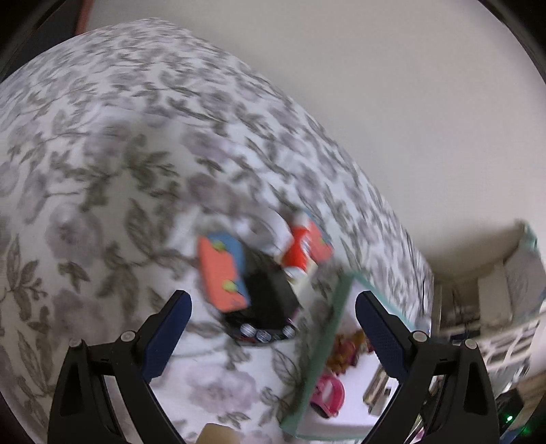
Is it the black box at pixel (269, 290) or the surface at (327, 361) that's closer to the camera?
The black box at pixel (269, 290), by the look of it.
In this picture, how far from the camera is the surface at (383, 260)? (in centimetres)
37.6 cm or so.
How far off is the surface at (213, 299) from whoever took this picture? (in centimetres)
Close to 17.6 cm.
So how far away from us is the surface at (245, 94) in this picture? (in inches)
It's about 12.9 in away.
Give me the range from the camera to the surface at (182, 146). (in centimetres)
The surface at (182, 146) sits about 22.4 cm away.
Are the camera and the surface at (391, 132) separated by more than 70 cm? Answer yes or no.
No.
